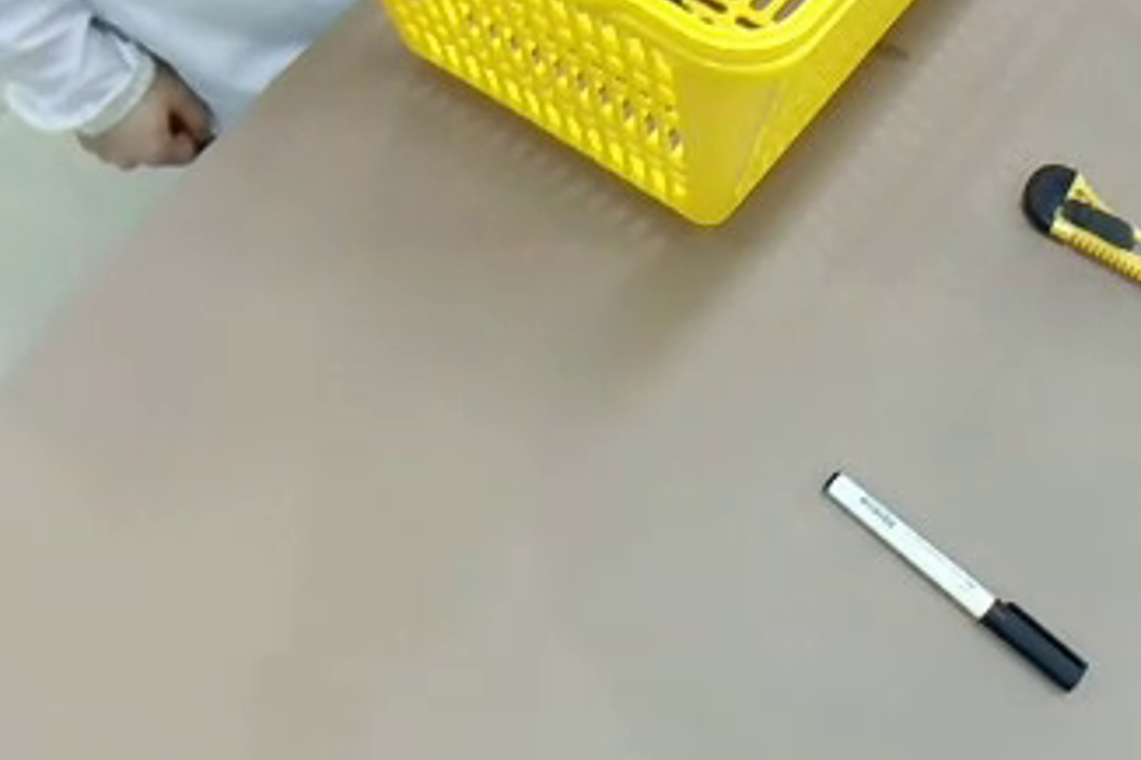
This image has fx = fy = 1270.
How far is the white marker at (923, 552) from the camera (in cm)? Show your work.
Real size ≈ 13.6 cm
Edge pixels: (833, 478), (1079, 680)
Size in the image = √((1079 − 833)² + (680 − 478)²) = 318 px
Depth = focal length × real size / size in the image = 1270 × 13.6 / 318 = 54.3 cm
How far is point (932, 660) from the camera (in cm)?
52.5
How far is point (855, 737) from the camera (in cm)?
51.6
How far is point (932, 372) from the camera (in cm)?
55.8
